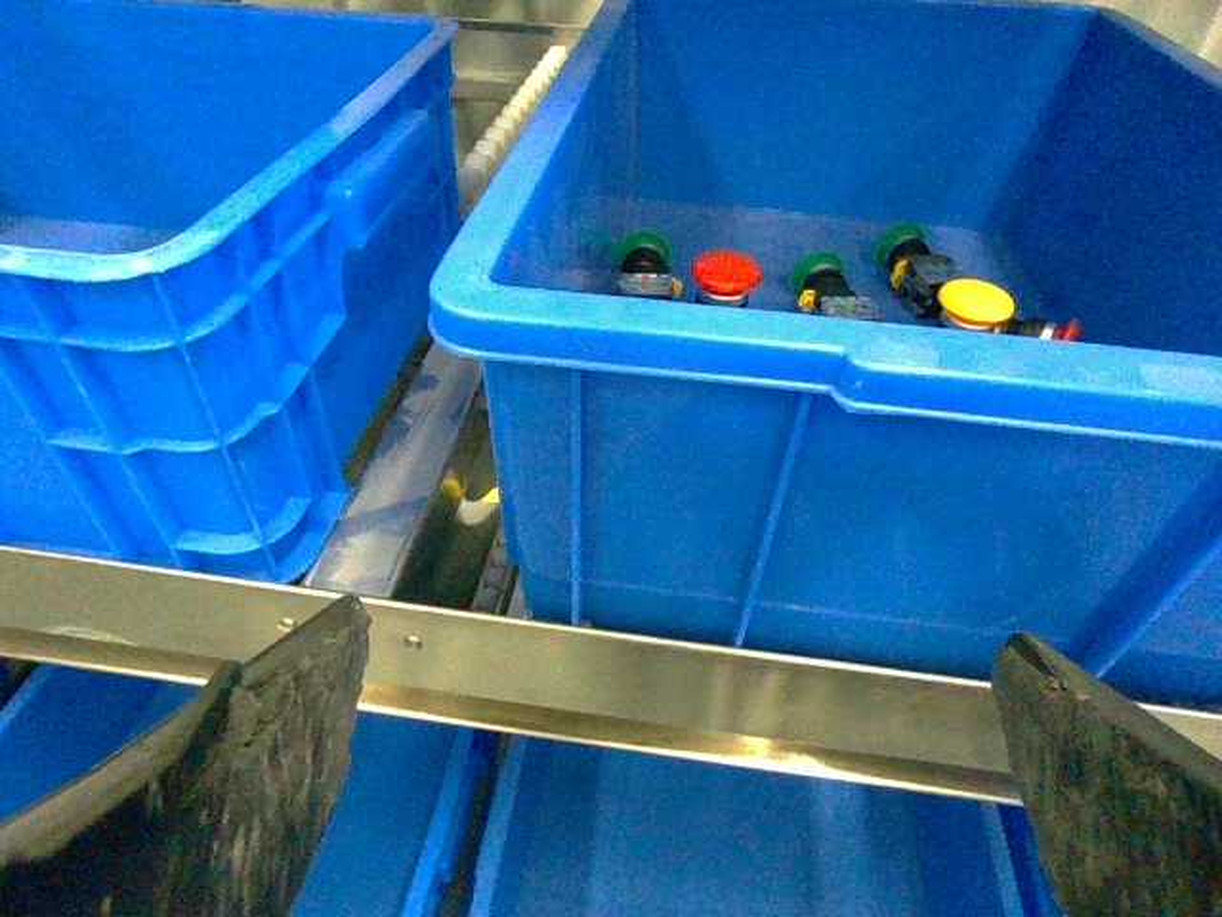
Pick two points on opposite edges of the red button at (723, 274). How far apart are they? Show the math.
Actual size ≈ 4.0 cm
Endpoints: (692, 274), (760, 274)
Apparent size = 760 - 692 = 68 px
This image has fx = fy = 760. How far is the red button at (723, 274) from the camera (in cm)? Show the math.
Distance = focal length · actual size / apparent size = 760 · 4.0 / 68 = 44.7 cm
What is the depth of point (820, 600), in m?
0.281
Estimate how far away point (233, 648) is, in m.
0.317
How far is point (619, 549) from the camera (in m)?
0.276
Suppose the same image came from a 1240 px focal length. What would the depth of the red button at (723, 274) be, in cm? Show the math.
Distance = focal length · actual size / apparent size = 1240 · 4.0 / 68 = 72.9 cm
